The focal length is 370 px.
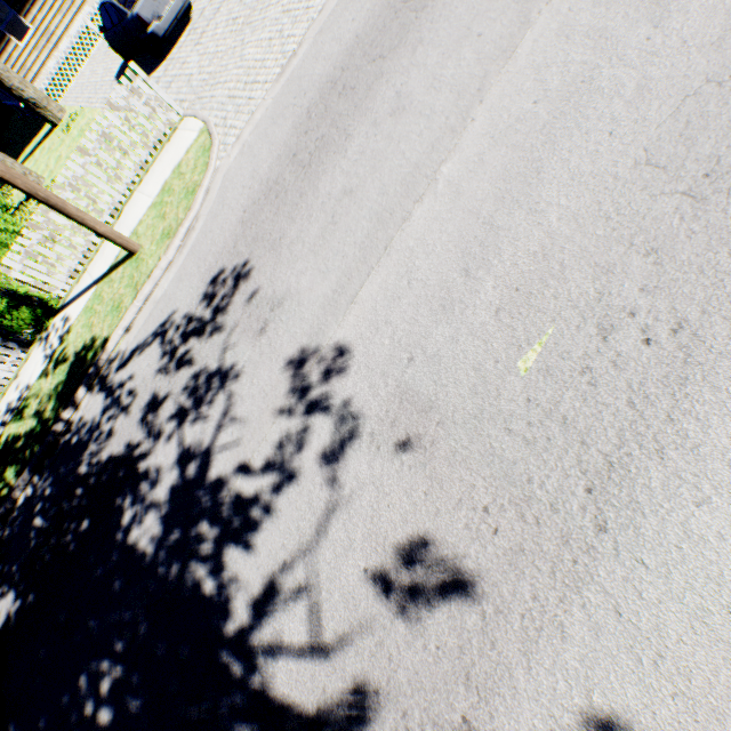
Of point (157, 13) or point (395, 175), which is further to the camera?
point (157, 13)

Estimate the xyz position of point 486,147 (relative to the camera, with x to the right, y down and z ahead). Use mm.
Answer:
(1288, -2325, 3906)

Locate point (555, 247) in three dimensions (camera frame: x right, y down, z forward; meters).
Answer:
(1.65, -1.03, 3.18)

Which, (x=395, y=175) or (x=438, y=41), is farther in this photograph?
(x=438, y=41)

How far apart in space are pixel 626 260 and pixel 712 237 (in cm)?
52

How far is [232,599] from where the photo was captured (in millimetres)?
3660

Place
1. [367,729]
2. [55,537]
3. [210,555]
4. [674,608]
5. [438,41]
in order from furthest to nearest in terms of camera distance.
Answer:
[55,537]
[438,41]
[210,555]
[367,729]
[674,608]

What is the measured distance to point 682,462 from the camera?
232 cm

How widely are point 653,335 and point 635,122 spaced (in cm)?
200

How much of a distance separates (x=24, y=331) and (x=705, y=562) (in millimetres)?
12009

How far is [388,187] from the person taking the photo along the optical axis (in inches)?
175

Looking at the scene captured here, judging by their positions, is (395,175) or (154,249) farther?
(154,249)

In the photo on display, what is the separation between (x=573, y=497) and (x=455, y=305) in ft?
6.10

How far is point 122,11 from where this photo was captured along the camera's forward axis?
10.7 meters

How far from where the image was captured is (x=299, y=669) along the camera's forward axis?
10.2 feet

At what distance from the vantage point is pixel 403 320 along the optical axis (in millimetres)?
3721

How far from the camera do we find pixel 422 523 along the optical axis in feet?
9.80

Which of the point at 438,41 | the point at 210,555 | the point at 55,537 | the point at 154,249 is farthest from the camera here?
the point at 154,249

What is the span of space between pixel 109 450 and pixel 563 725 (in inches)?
249

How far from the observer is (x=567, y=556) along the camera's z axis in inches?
96.6

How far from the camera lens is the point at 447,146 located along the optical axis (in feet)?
13.8

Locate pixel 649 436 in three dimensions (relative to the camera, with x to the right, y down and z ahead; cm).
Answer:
(190, 48, 244)

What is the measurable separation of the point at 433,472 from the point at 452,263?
6.64 feet
